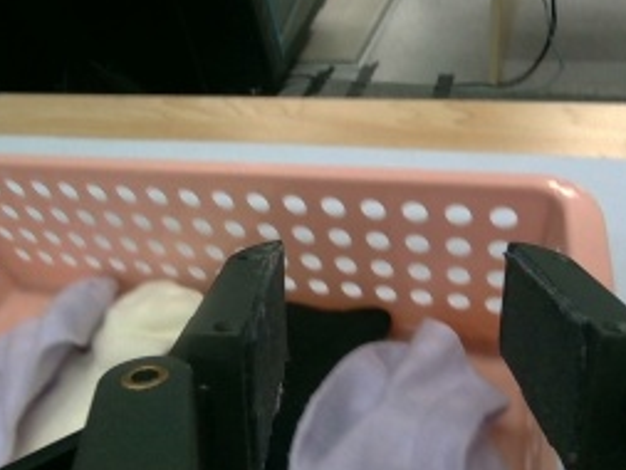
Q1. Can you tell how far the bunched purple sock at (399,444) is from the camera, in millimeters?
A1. About 157 mm from the camera.

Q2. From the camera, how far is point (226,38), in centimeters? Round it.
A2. About 141 cm.

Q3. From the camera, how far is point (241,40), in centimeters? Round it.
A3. Roughly 142 cm.

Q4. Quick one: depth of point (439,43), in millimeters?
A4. Roughly 1699 mm from the viewpoint.

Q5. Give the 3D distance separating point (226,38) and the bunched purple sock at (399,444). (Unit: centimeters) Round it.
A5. Just about 140 cm.

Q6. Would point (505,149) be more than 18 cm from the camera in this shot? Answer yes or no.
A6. yes

